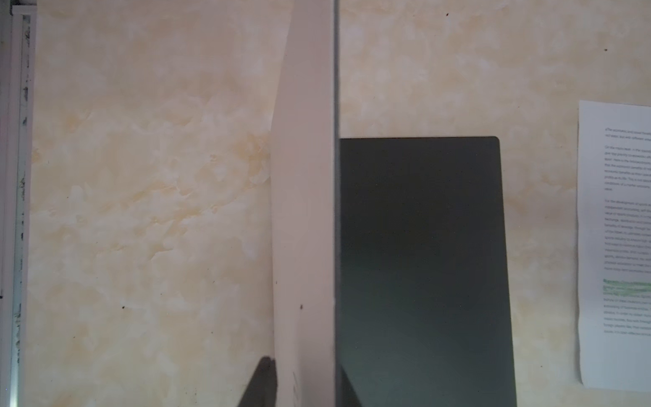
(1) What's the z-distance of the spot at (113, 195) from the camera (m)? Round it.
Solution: Somewhere near 0.27 m.
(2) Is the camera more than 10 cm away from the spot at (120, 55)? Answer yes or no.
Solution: Yes
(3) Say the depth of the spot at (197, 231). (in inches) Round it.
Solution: The camera is 11 in from the spot at (197, 231).
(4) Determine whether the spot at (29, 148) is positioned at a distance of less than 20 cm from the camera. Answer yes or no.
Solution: No
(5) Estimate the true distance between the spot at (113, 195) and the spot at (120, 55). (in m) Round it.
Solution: Approximately 0.14 m.
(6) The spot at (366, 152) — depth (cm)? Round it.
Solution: That's 32 cm.
